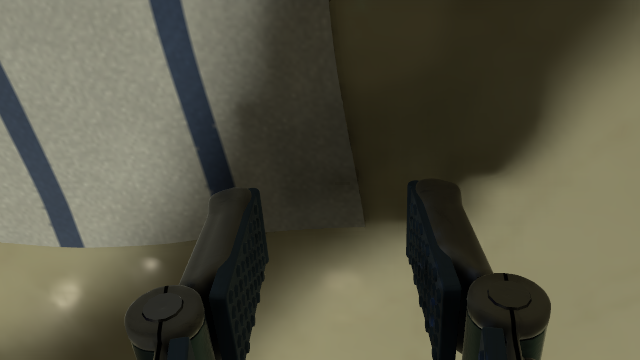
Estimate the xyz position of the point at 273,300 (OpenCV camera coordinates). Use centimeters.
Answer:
(-1.7, 4.4, 19.3)

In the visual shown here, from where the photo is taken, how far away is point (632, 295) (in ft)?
0.581

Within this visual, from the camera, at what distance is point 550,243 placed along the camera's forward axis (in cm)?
17.0

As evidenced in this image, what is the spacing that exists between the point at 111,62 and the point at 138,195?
4.5 centimetres

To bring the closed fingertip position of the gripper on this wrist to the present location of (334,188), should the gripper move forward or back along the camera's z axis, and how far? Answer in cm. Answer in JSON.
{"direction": "forward", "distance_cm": 3.0}

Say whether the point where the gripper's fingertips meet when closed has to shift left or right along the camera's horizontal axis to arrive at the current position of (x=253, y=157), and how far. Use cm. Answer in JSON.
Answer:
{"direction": "left", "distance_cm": 2.5}

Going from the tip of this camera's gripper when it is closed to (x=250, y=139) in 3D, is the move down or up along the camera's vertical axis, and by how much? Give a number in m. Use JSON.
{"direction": "up", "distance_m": 0.031}

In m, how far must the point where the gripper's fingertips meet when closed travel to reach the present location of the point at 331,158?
0.035

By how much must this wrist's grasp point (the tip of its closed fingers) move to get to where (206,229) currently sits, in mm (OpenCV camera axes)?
(-31, -6, -8)

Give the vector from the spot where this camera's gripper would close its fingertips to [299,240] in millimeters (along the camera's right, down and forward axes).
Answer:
(-11, 2, 43)

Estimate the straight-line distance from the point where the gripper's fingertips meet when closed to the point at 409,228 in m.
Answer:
0.023

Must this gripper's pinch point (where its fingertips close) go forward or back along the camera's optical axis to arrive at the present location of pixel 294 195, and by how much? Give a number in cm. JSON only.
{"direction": "forward", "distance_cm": 3.3}

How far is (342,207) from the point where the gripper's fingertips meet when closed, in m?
0.035

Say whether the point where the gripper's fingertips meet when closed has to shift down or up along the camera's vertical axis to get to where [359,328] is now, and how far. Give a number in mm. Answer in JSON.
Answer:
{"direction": "down", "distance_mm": 37}

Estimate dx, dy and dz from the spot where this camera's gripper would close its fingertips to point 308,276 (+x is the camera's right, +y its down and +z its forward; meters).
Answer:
(-0.008, 0.016, 0.051)

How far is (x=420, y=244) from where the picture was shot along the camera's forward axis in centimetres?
12.5

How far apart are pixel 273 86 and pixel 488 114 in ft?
0.204

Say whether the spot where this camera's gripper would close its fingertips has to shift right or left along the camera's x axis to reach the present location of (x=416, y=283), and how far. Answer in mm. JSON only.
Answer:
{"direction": "right", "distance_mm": 21}

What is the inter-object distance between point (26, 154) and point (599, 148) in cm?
17.8

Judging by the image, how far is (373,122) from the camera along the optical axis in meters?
0.155
